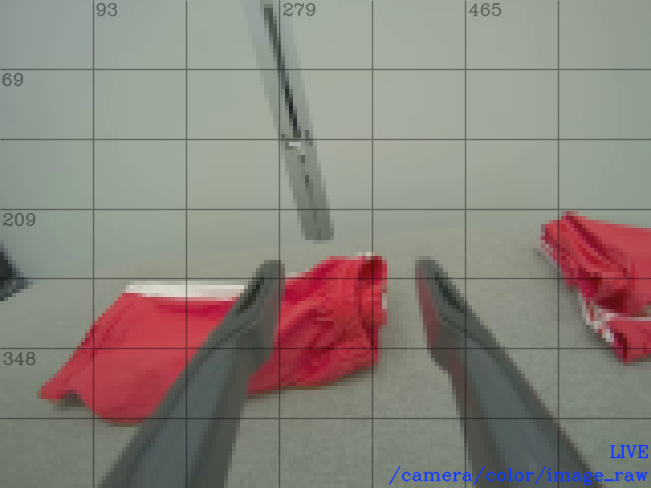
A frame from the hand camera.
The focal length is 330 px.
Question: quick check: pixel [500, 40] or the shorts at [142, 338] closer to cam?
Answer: shorts at [142, 338]

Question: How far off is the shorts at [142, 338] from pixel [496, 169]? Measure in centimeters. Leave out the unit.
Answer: 71.6

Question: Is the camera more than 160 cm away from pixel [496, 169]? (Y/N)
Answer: N

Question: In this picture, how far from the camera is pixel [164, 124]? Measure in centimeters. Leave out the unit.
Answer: 79.0

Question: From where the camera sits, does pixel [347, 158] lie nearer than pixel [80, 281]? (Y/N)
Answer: N

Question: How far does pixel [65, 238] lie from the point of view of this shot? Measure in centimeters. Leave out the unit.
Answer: 100.4

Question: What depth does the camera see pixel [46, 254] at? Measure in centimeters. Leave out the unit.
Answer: 104.7

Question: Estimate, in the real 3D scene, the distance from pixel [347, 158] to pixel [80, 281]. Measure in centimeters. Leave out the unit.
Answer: 56.2

